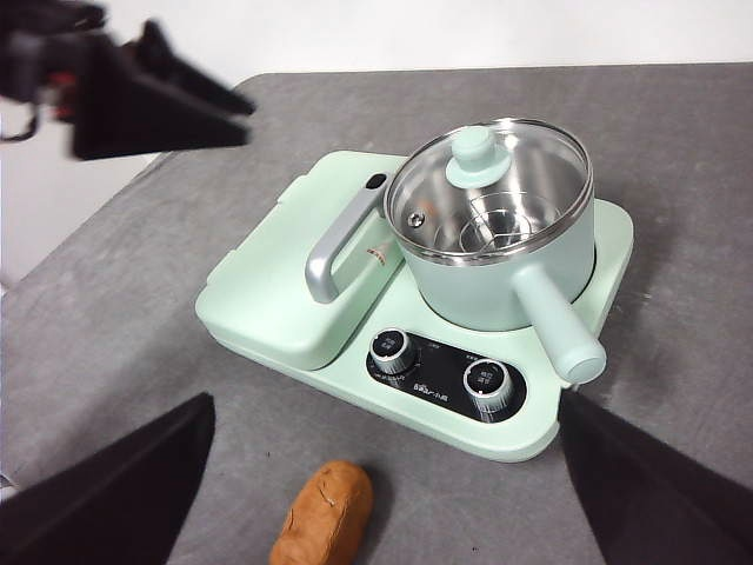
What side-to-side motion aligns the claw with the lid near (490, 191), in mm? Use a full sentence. The left-right offset of the lid near (490, 191) with respect to the end effector is 81 mm right.
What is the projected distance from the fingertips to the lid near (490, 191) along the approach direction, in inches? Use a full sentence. Counting only the direction the gripper points, the lid near (490, 191) is ahead of the jaw tips by 12.0 in.
